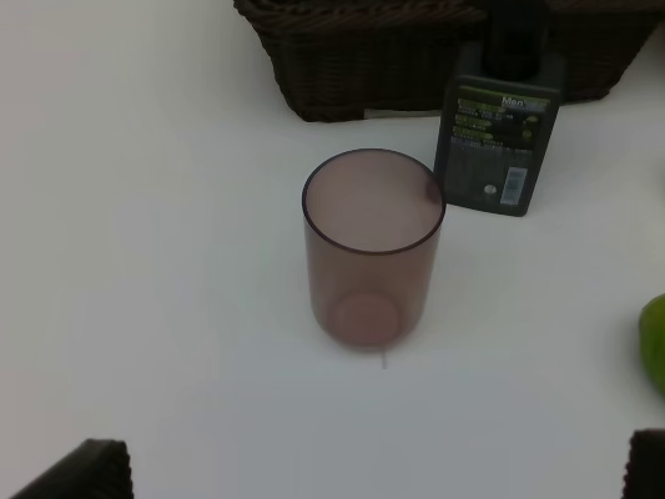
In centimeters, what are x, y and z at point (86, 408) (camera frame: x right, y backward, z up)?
(-12.6, -39.3, -8.2)

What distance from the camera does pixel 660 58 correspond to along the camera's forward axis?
591 millimetres

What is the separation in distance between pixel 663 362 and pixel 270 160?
0.895 ft

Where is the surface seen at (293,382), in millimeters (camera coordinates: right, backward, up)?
(-21, -404, -71)

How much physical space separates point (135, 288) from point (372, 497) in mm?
182

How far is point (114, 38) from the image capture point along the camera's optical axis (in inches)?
23.07

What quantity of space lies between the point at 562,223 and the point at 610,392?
0.121 m

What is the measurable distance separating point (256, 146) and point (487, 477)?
26.7cm

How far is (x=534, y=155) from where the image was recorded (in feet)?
1.432

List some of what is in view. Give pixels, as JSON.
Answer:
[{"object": "cup", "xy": [372, 251]}]

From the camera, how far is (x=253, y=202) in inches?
19.14

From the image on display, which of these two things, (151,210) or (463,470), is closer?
(463,470)

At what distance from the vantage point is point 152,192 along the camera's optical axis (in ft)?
1.602

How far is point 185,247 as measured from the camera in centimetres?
46.1

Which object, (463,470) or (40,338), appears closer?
(463,470)

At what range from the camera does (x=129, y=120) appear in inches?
20.84

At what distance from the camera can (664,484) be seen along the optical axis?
0.105m

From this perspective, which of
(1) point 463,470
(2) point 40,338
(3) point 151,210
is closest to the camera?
(1) point 463,470
